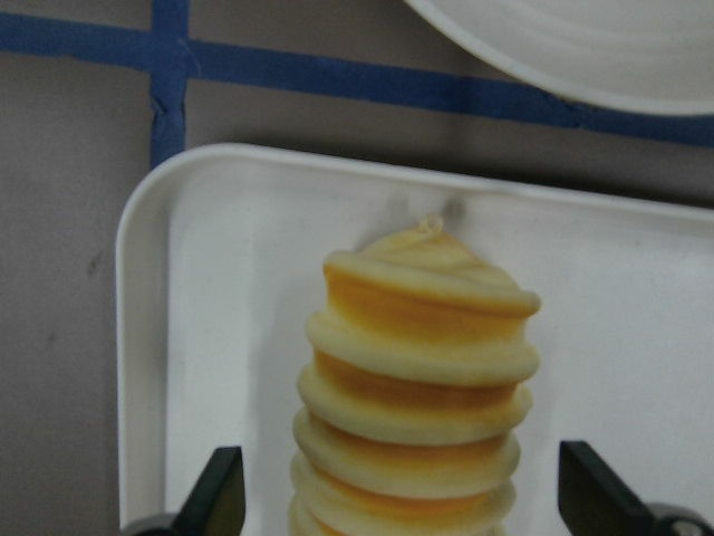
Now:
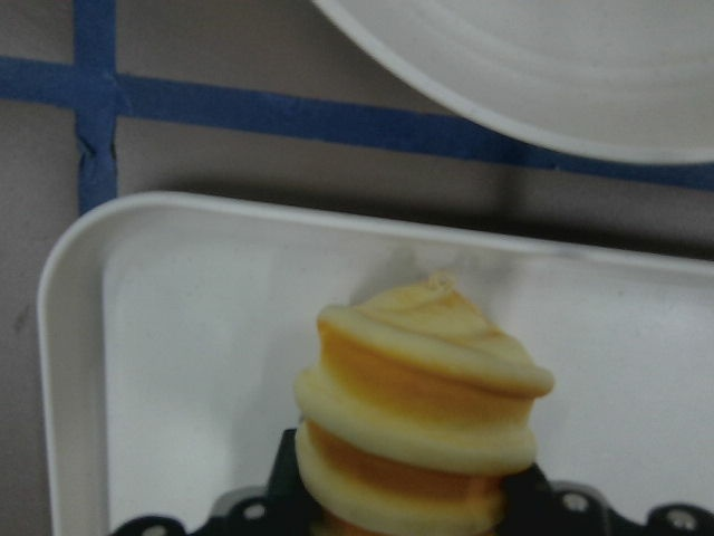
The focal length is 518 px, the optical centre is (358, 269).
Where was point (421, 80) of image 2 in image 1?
[466, 38]
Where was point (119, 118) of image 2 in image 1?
[190, 80]
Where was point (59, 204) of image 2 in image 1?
[133, 158]
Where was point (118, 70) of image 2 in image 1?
[190, 37]
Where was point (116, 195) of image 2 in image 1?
[184, 149]
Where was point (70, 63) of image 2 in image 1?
[148, 29]
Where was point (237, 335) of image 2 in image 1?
[288, 279]
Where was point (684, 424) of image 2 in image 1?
[694, 367]
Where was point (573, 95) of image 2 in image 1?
[598, 56]
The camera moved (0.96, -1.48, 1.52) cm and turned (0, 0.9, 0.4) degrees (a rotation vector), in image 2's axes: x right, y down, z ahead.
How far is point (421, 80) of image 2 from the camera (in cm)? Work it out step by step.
In image 1: (466, 38)
Lens distortion: small
With the camera's turn undone = (466, 38) rotated by (0, -0.9, -0.4) degrees = (456, 38)
Parallax in y = 38 - 80 = -42 px
Pixels from centre = 38 - 269 = -231 px
Depth = (focal length * move down - pixels from centre * move ahead) / parallax = (518 * (-1.48) - (-231) * 1.52) / (-42) = (-766.64 - (-351.12)) / (-42) = -415.52 / (-42) = 9.9 cm
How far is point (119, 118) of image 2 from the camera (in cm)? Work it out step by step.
In image 1: (190, 80)
Lens distortion: small
With the camera's turn undone = (190, 80) rotated by (0, -0.9, -0.4) degrees = (180, 80)
Parallax in x = 180 - 119 = 61 px
Pixels from centre = 180 - 358 = -178 px
Depth = (focal length * move right - pixels from centre * move ahead) / parallax = (518 * 0.96 - (-178) * 1.52) / 61 = (497.28 - (-270.56)) / 61 = 767.84 / 61 = 12.6 cm
